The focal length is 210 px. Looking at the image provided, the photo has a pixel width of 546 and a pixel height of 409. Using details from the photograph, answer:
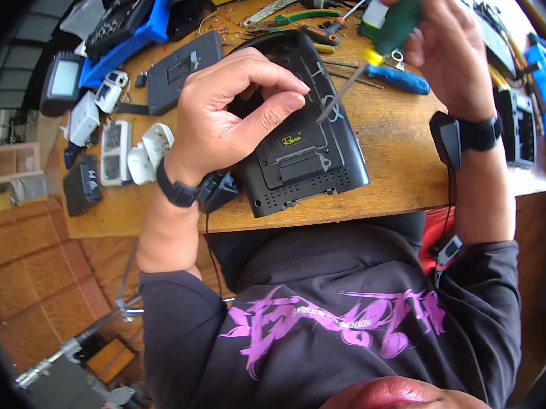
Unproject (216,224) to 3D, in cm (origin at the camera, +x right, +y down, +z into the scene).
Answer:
(-9.4, 3.3, 34.3)

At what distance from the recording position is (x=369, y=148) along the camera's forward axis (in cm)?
26.8

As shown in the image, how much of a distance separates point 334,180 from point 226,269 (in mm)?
406

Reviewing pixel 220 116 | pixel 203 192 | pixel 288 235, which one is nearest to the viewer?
pixel 220 116

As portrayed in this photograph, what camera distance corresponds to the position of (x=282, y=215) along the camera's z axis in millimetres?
317

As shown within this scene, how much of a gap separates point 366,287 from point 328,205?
135 mm

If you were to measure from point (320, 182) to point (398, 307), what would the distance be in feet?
0.666

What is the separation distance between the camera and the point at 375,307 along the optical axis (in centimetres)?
24.5

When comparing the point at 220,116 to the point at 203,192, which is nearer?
the point at 220,116

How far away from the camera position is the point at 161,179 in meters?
0.222

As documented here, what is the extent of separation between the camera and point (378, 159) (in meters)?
0.267

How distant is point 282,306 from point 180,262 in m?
0.174

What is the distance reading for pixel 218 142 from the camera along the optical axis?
17.3 centimetres

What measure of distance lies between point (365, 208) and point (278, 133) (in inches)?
6.65

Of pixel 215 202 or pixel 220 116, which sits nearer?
pixel 220 116

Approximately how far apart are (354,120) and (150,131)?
34.7cm

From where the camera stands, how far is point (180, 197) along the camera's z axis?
22.2 cm

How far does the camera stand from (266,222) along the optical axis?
1.065ft

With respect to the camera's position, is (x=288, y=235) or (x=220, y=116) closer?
(x=220, y=116)

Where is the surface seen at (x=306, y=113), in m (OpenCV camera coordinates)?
(0.033, -0.092, 0.195)

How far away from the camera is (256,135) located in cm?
17.0

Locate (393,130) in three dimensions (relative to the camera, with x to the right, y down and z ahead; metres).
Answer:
(0.172, -0.108, 0.253)

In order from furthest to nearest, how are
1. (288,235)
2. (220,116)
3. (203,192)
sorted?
(288,235)
(203,192)
(220,116)
